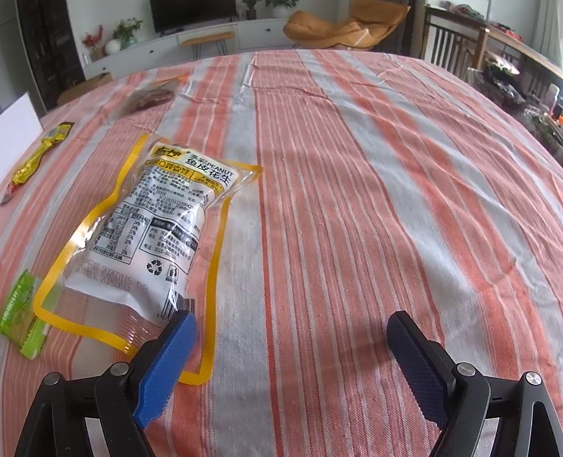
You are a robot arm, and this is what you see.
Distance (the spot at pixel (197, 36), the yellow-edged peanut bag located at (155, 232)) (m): 2.763
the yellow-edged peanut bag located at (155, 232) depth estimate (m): 0.127
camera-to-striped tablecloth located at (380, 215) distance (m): 0.158
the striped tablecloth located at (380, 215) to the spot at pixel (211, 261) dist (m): 0.104
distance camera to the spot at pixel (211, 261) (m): 0.141
